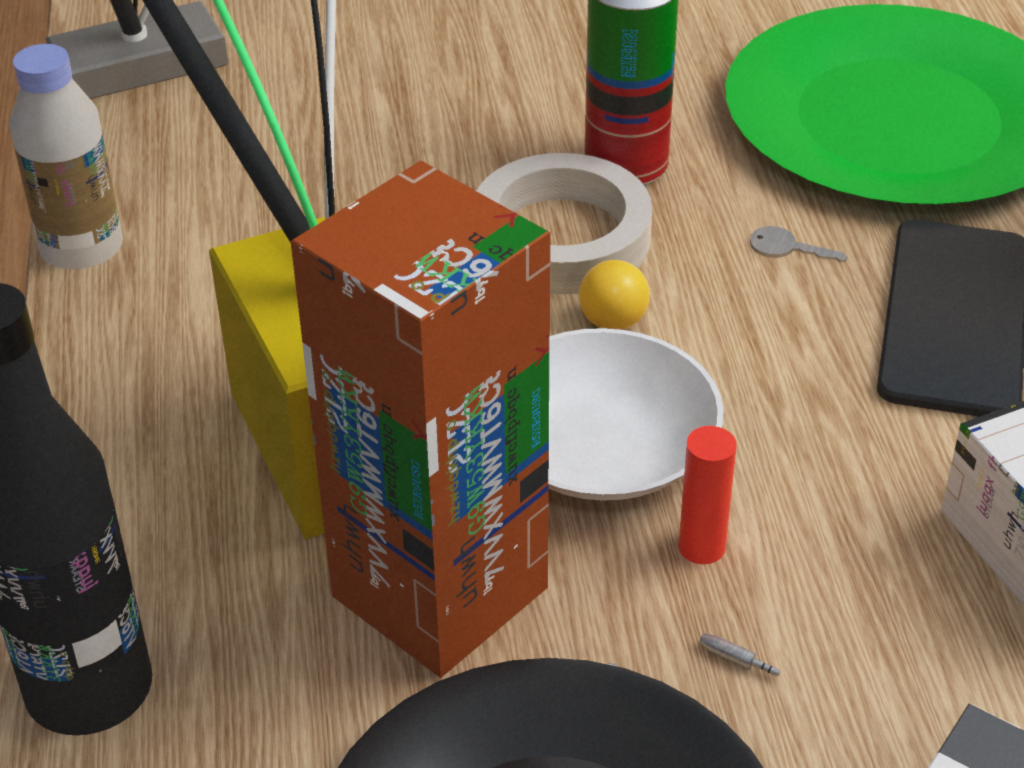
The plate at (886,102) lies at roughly 1.184 m from the camera.
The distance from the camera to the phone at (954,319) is 1.019 m.
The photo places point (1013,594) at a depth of 0.881 m.
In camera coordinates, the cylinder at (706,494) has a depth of 0.863 m.
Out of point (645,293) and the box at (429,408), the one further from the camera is point (645,293).
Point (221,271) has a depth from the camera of 0.906 m.
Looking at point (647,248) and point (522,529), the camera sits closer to point (522,529).
